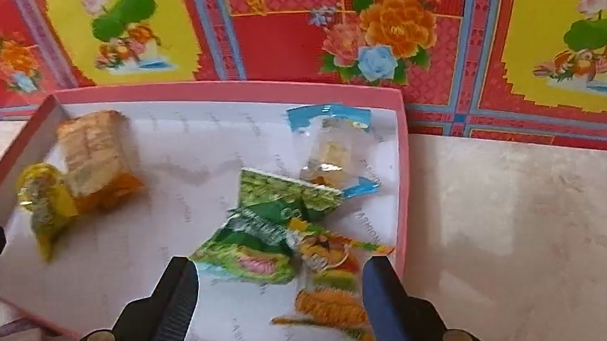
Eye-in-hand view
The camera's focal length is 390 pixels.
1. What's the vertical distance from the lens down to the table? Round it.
18 cm
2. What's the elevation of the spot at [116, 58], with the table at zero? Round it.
5 cm
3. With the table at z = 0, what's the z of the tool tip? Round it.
6 cm
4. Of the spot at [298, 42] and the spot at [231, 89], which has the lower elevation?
the spot at [231, 89]
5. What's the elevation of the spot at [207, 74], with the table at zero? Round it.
4 cm
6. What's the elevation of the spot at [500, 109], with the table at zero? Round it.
2 cm
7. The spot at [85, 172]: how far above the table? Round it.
2 cm
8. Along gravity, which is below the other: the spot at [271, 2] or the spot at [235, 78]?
the spot at [235, 78]
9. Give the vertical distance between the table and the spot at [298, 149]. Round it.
0 cm
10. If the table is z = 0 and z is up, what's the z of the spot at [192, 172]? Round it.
0 cm
